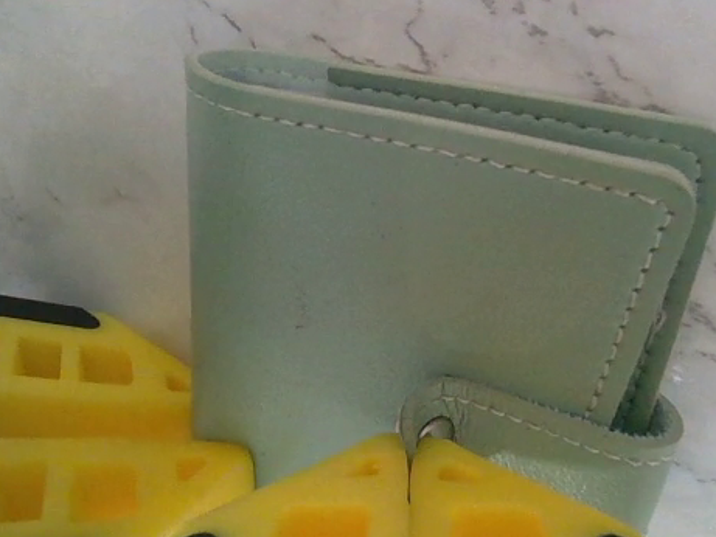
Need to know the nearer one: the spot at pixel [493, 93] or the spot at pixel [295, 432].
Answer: The spot at pixel [493, 93].
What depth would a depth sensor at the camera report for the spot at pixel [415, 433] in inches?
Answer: 3.8 inches.
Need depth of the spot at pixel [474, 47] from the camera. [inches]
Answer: 3.3 inches.
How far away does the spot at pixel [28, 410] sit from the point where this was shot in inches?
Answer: 4.5 inches.
